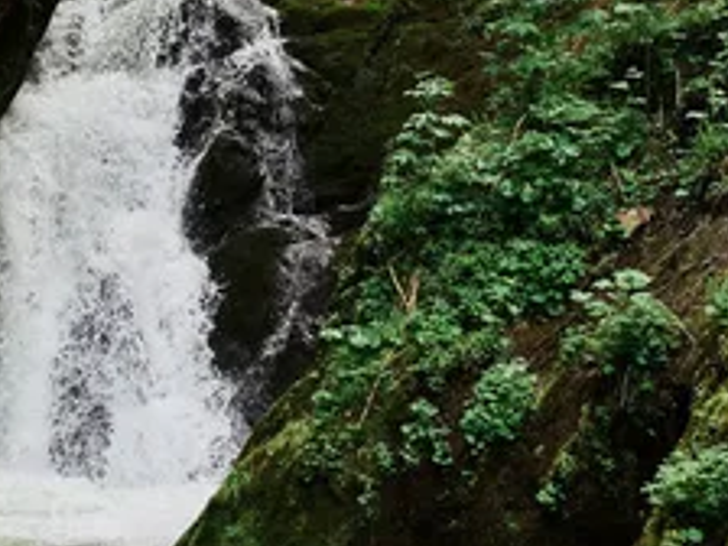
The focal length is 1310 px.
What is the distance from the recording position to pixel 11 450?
1521cm

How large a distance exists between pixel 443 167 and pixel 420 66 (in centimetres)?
700

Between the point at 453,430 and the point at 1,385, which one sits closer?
the point at 453,430

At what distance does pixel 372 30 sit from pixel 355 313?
8.17 m

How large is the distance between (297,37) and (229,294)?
3.78 metres

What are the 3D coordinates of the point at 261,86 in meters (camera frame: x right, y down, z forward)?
(-1.31, -2.40, 16.76)

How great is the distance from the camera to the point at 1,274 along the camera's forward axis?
16.5m

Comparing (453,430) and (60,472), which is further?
(60,472)

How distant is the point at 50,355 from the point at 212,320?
2164 millimetres

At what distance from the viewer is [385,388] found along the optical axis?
859 cm

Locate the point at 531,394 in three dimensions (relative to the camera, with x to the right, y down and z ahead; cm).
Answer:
(94, 70, 802)

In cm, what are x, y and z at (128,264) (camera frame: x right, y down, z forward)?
(-292, -9, 1609)

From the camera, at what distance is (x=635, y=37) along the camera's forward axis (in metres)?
9.91

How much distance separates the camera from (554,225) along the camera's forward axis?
9056 mm

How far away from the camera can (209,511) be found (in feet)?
29.8

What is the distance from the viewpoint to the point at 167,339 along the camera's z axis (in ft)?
50.7

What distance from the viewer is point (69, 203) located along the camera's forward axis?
1693 centimetres

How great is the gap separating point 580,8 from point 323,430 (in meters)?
5.01

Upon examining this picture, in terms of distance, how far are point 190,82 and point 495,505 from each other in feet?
34.4

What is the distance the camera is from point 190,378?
15178 mm
